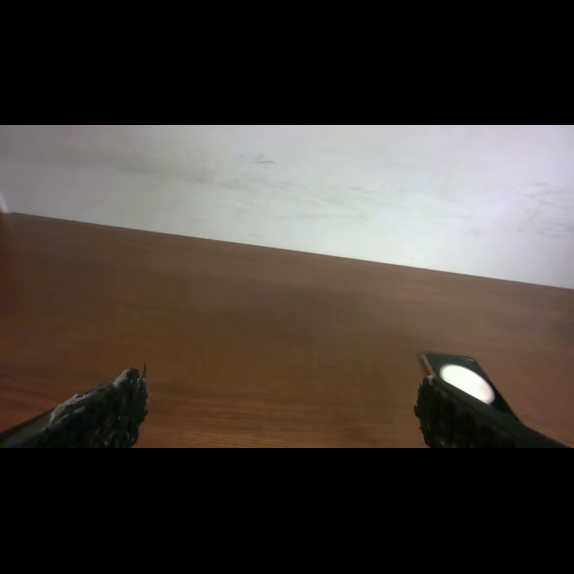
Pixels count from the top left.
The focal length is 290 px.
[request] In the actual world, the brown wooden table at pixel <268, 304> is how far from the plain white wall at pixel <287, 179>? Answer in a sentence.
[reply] The direct distance between the brown wooden table at pixel <268, 304> and the plain white wall at pixel <287, 179> works out to 0.263 m.
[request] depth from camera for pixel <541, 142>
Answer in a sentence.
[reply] The camera is separated from pixel <541, 142> by 0.518 m.
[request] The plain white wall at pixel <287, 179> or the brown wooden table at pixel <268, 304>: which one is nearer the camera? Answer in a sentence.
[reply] In this photo, of the plain white wall at pixel <287, 179> and the brown wooden table at pixel <268, 304>, the one closer to the camera is the brown wooden table.
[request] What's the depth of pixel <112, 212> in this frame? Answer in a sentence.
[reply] Looking through the camera, pixel <112, 212> is about 0.596 m away.
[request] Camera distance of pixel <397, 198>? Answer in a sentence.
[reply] Measured from the camera, pixel <397, 198> is 0.572 m away.
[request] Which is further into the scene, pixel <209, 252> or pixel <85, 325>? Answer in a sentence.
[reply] Depth comparison of pixel <209, 252> and pixel <85, 325>: the farther is pixel <209, 252>.
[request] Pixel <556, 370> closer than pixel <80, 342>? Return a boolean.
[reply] false
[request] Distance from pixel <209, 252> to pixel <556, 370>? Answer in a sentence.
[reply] From pixel <556, 370> to pixel <209, 252> it is 0.579 m.
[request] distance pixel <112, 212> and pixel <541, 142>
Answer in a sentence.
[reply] As the crow flies, pixel <112, 212> to pixel <541, 142> is 0.828 m.
